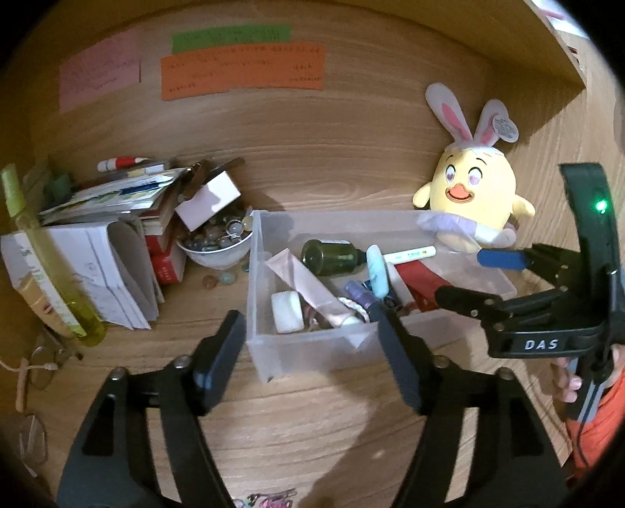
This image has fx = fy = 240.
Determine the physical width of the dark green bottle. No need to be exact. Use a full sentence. Side to side, the width of the dark green bottle is about 39 mm.
